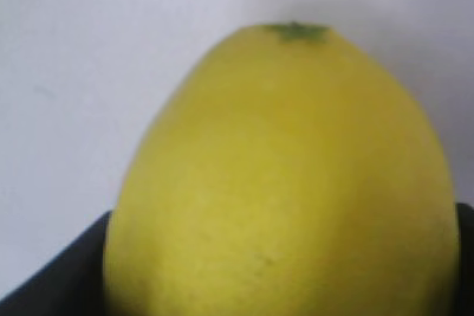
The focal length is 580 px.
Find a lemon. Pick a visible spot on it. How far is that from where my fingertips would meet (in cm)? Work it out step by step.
Where the fingertips would meet: at (289, 257), depth ≈ 12.1 cm
Lemon: at (280, 270), depth ≈ 8.0 cm
Forward = object depth − fingertip depth = 8.0 − 12.1 = -4.1 cm
Right of the fingertips ≈ -0.1 cm
Down from the fingertips ≈ -0.7 cm
Straight-line distance = √(forward² + right² + down²) = √((-4.1)² + (-0.1)² + (-0.7)²) = 4.2 cm
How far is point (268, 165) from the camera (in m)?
0.08
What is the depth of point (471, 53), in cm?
14.1
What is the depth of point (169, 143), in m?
0.09
